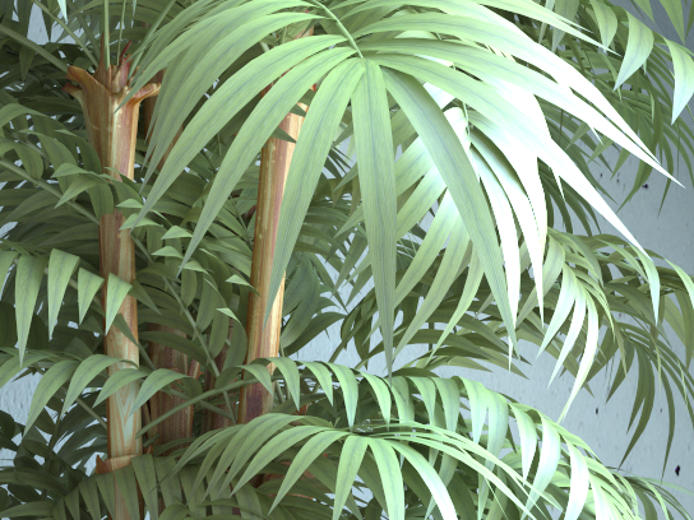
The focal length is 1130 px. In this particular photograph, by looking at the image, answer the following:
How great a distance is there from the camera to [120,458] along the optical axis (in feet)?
2.41

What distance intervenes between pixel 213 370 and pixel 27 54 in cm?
25

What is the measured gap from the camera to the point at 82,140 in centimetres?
69

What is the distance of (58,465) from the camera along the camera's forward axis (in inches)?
33.1

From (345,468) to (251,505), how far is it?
0.60 ft

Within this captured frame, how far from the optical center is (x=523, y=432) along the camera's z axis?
0.64 m

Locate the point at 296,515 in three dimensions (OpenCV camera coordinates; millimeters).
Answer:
(-32, 161, 704)

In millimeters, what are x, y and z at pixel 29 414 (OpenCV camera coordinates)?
(-192, 94, 671)

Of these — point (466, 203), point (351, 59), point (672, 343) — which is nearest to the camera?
point (466, 203)

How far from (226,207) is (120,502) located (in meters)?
0.23

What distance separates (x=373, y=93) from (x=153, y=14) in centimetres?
46

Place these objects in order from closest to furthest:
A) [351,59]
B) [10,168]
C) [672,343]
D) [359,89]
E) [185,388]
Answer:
[359,89]
[351,59]
[10,168]
[185,388]
[672,343]

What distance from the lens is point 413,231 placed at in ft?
3.29

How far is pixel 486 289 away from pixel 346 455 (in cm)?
32

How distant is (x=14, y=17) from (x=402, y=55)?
5.18 ft

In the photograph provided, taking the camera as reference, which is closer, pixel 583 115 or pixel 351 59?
pixel 583 115

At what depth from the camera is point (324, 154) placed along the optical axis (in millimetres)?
312

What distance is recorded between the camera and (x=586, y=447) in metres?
0.68

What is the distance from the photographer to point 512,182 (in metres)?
0.49

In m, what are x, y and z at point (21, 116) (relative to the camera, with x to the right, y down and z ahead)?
(-0.20, -0.09, 0.69)

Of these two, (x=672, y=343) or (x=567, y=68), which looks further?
(x=672, y=343)

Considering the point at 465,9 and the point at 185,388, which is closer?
the point at 465,9

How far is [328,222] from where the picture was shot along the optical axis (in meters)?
0.87
